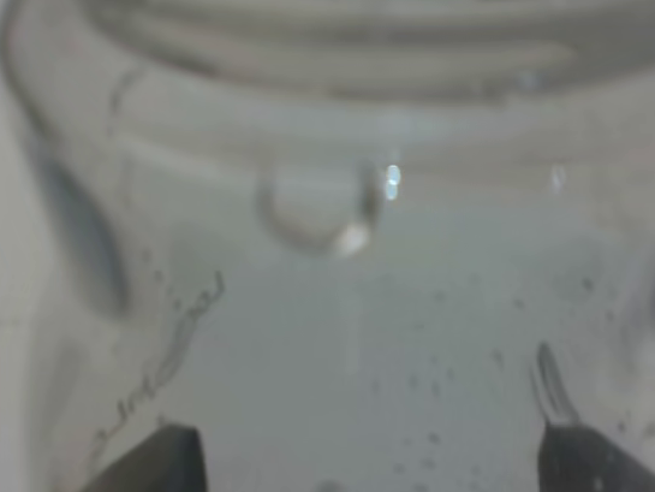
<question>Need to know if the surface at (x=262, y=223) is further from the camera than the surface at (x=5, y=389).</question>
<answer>Yep</answer>
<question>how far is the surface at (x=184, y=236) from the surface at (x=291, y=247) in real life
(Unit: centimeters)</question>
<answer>Approximately 3.4 centimetres.</answer>
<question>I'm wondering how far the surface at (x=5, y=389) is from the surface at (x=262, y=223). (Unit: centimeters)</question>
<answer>About 8.6 centimetres.</answer>
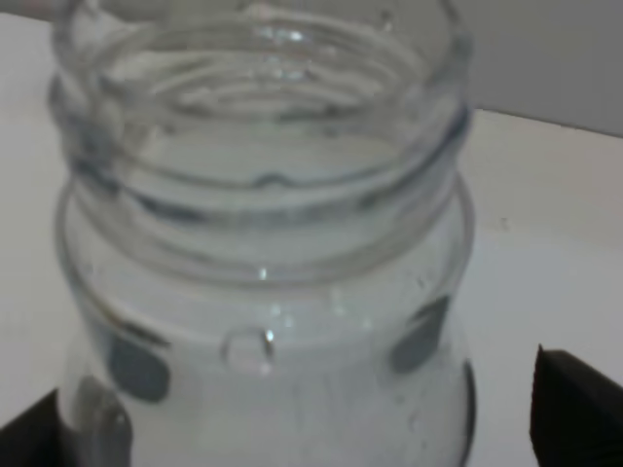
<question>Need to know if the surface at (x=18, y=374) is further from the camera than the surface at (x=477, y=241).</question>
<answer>Nope</answer>
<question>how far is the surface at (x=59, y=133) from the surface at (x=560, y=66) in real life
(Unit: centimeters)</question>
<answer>Approximately 28.8 centimetres.</answer>
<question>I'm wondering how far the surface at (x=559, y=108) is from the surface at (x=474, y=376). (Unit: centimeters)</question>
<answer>About 20.9 centimetres.</answer>
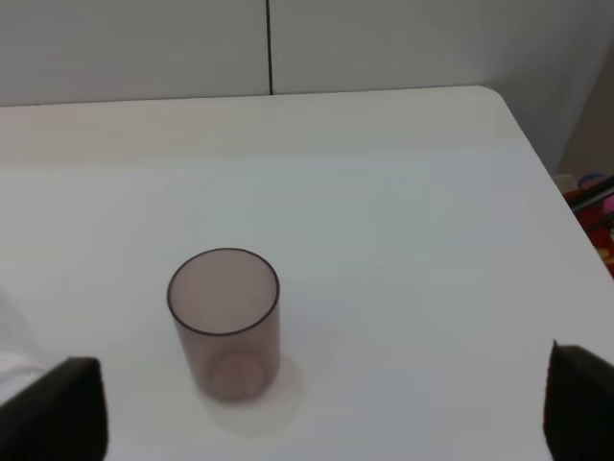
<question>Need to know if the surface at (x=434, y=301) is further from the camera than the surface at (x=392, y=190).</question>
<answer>Nope</answer>
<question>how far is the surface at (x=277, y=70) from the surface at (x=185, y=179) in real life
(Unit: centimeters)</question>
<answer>Approximately 17.8 centimetres.</answer>
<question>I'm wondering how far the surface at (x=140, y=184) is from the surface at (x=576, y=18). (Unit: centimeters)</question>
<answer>About 49.9 centimetres.</answer>
